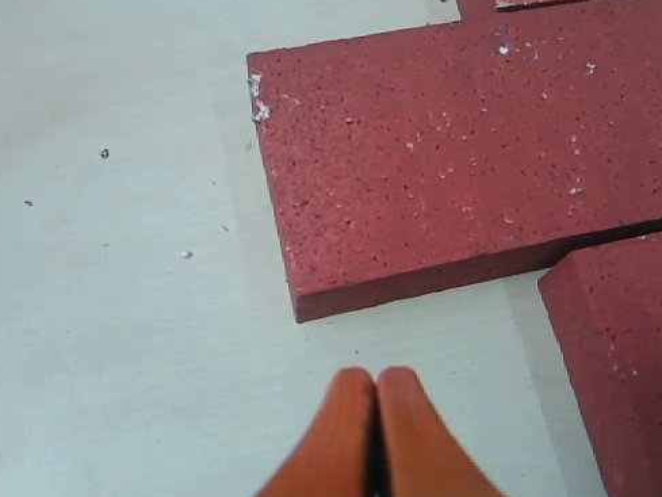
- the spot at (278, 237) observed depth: 33.2 cm
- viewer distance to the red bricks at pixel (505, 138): 29.9 cm
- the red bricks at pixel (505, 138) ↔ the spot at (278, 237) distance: 11.9 cm
